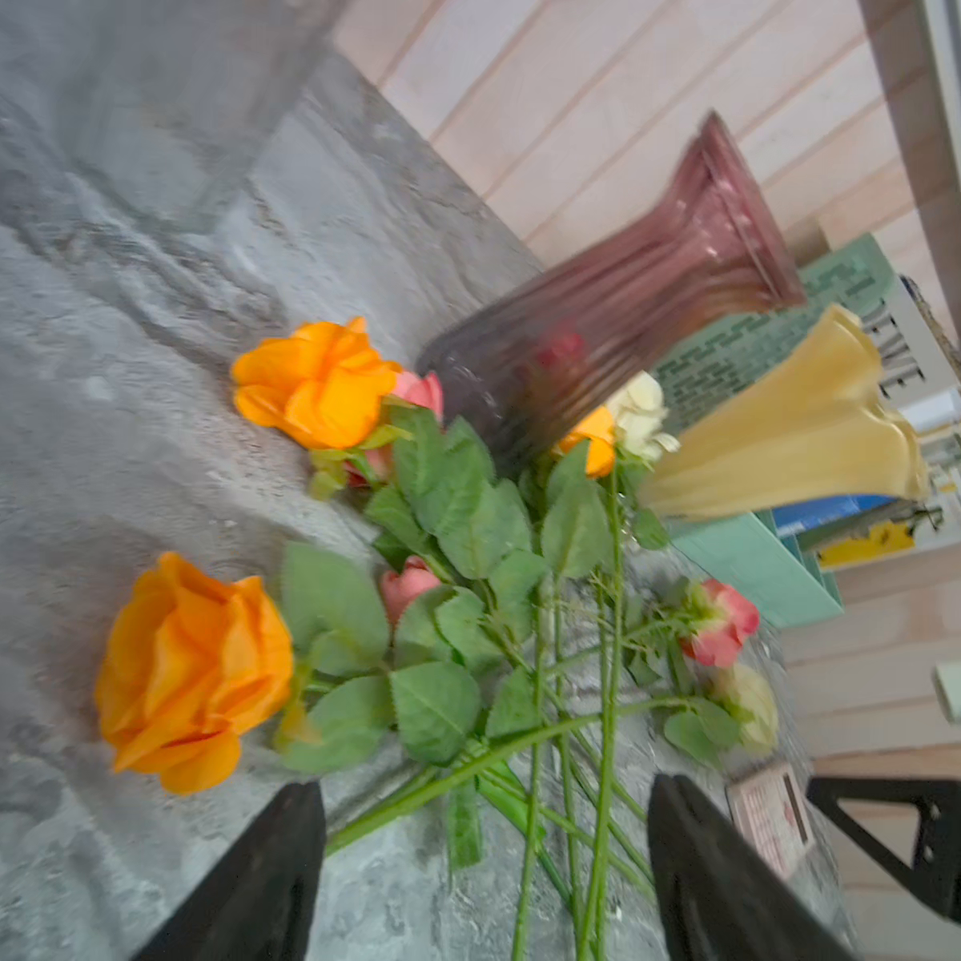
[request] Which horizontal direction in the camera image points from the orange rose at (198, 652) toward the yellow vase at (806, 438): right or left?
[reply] Right
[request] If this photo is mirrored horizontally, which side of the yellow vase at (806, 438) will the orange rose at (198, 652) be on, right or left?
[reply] Right
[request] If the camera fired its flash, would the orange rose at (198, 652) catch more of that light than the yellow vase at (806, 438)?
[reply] Yes
